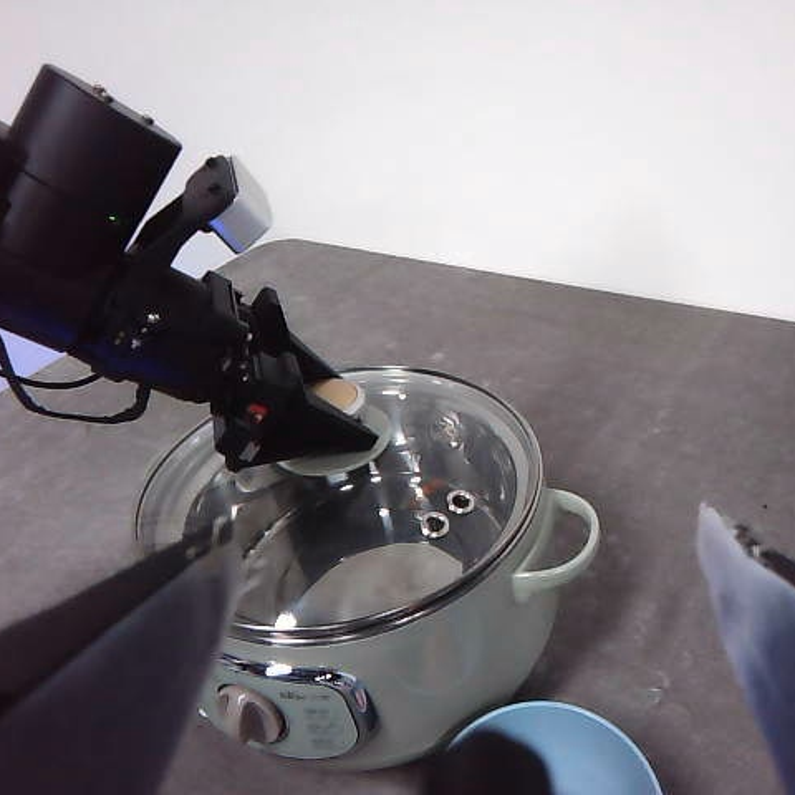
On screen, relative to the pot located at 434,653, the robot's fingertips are higher.
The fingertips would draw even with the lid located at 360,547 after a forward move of 36 cm.
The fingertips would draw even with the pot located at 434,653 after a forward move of 19 cm.
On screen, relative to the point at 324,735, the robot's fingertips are higher.
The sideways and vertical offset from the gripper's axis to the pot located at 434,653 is 2 cm left and 19 cm down.
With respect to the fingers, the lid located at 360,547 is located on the left.
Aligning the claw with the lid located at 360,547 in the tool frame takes 8 cm left and 23 cm down.
